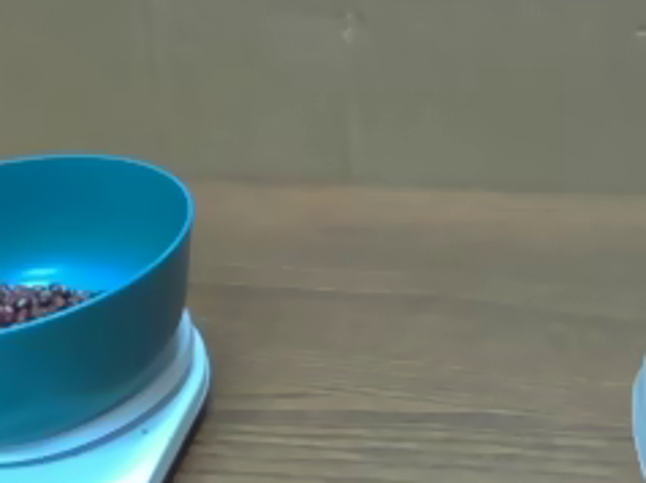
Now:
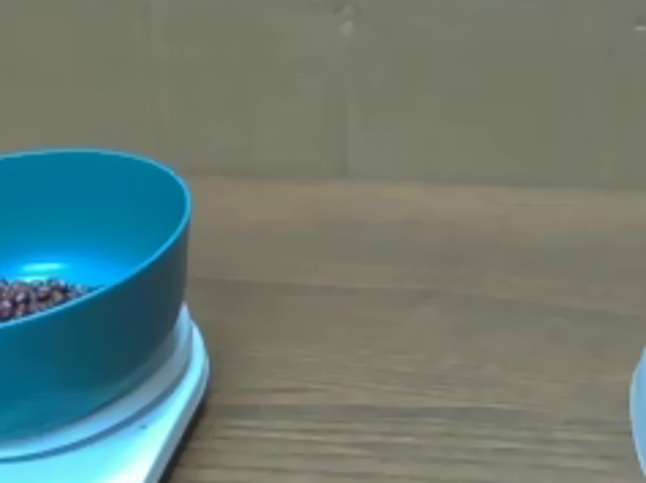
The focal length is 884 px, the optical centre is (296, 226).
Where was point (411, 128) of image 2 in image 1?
[412, 133]
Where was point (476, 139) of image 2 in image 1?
[477, 144]
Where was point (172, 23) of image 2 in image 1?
[173, 27]
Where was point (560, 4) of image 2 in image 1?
[561, 9]
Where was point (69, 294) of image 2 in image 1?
[71, 299]
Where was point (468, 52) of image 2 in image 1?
[469, 58]
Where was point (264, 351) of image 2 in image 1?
[265, 356]
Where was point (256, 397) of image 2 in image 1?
[258, 402]
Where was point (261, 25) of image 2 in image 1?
[263, 30]
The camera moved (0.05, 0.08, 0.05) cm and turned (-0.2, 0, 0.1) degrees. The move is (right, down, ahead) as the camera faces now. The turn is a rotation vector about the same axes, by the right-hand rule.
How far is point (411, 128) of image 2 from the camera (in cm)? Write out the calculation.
In image 1: (412, 133)
Lens distortion: small
Corrected for the turn = (412, 133) rotated by (0.2, 0, -0.1) degrees = (412, 130)
Shift in y = 130 - 128 = 2 px, too small to triangulate
Depth by eye ~ 62.7 cm
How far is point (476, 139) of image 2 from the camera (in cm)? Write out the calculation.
In image 1: (477, 144)
Lens distortion: small
Corrected for the turn = (477, 144) rotated by (0.2, 0, -0.1) degrees = (477, 141)
Shift in y = 141 - 139 = 2 px, too small to triangulate
Depth by eye ~ 61.9 cm
